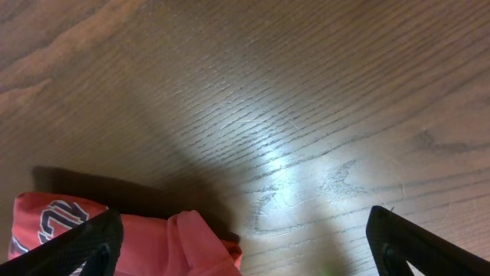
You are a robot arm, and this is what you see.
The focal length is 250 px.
Are my finger tips less than 10 in off from the red fabric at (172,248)? Yes or no? Answer: yes
